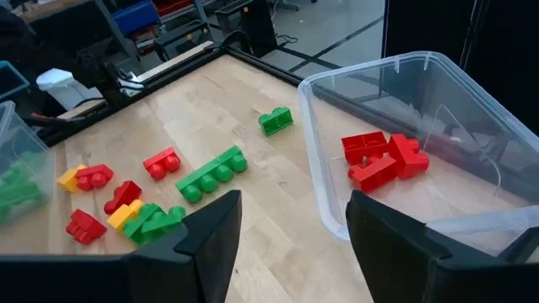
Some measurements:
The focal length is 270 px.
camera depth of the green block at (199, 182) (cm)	46.1
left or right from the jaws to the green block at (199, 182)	left
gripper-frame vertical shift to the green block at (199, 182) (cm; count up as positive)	-15.3
